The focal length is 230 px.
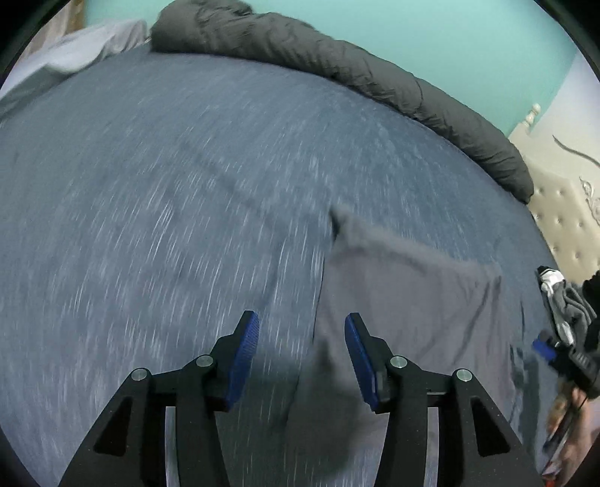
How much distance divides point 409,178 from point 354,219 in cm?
19.9

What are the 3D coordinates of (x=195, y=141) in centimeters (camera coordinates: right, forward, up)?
(-12.0, 22.3, 12.7)

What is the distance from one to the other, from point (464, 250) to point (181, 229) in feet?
1.246

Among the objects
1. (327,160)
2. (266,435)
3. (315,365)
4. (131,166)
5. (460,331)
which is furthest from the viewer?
(327,160)

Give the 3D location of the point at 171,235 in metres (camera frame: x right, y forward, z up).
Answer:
(-0.099, 0.156, 0.012)

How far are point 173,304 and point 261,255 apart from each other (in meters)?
0.076

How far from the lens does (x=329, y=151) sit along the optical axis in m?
0.297

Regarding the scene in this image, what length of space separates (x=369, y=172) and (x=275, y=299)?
0.236 m

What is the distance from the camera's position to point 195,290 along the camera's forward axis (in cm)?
14.3

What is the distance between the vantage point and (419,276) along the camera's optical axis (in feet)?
0.735

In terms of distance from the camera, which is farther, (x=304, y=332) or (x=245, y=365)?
(x=304, y=332)

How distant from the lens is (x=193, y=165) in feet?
0.657

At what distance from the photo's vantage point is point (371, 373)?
7.1 centimetres

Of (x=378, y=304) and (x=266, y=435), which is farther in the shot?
(x=378, y=304)

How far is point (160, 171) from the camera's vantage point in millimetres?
183

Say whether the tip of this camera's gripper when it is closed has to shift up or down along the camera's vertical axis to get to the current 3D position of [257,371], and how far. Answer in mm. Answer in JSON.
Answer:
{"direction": "down", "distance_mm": 43}

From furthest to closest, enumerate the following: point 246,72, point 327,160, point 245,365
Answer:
point 246,72
point 327,160
point 245,365

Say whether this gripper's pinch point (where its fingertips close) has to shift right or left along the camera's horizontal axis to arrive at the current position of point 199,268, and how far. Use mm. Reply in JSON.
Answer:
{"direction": "left", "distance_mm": 71}

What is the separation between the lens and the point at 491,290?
10.74 inches

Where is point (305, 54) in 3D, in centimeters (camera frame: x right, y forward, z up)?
(1.8, 47.7, 56.7)

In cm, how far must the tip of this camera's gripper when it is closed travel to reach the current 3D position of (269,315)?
3.2

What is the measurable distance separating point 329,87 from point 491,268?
0.593 metres

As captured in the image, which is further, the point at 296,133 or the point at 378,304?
the point at 296,133

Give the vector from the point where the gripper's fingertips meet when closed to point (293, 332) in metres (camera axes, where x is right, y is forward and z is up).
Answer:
(-0.004, 0.023, -0.022)

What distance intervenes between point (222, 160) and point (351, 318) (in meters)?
0.201

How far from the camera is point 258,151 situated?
245 mm

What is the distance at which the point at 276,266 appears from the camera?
0.573 feet
